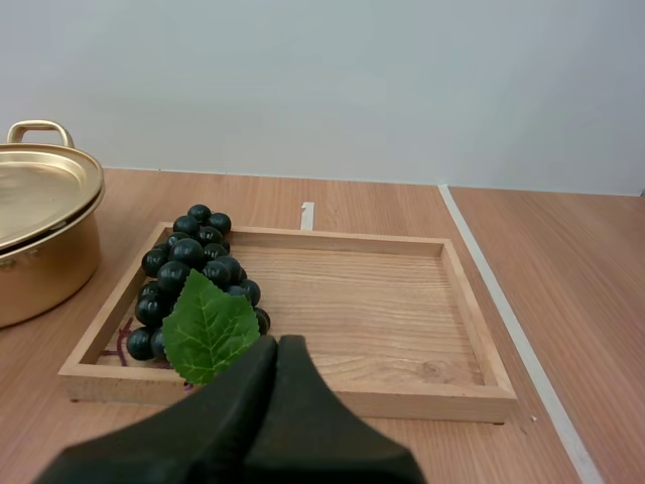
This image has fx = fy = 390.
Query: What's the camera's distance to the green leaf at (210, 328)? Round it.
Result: Looks like 0.22 metres.
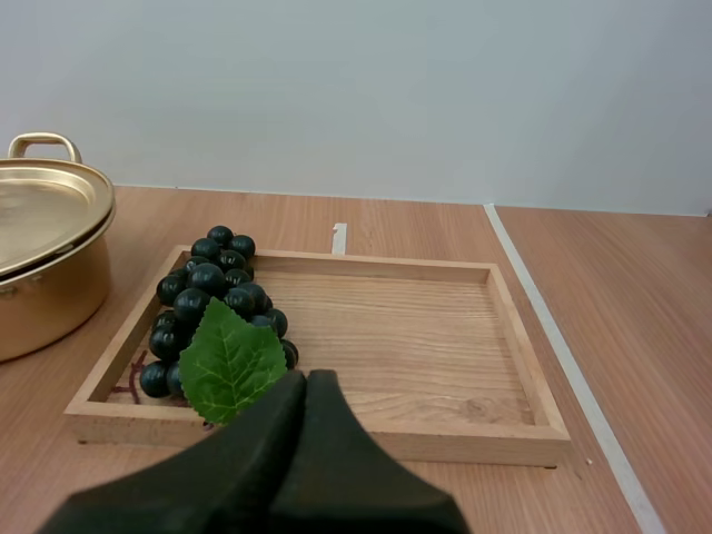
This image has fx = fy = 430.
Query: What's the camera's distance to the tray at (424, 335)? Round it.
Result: Looks like 0.30 metres.
